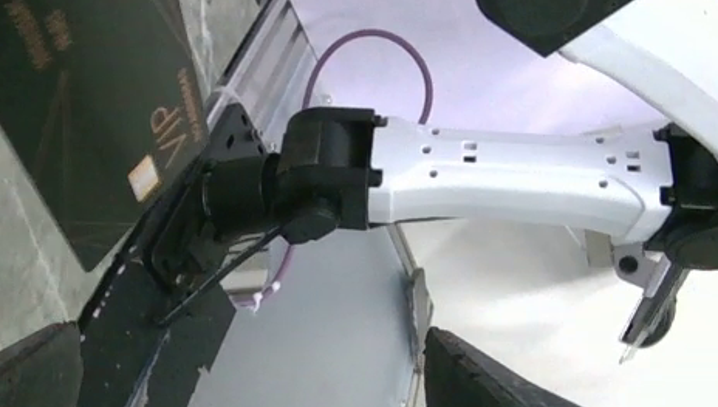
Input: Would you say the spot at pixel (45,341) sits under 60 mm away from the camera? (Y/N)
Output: N
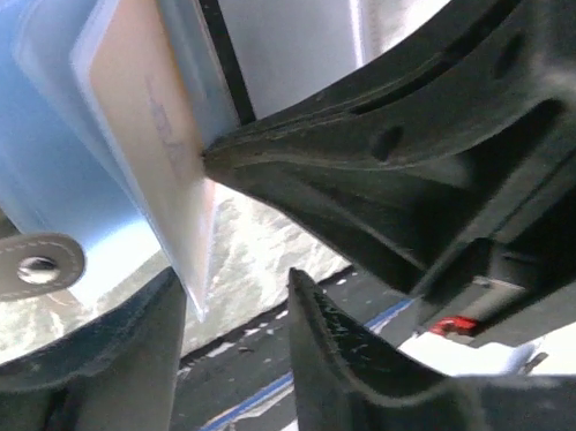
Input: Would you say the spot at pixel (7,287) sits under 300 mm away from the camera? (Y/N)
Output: Y
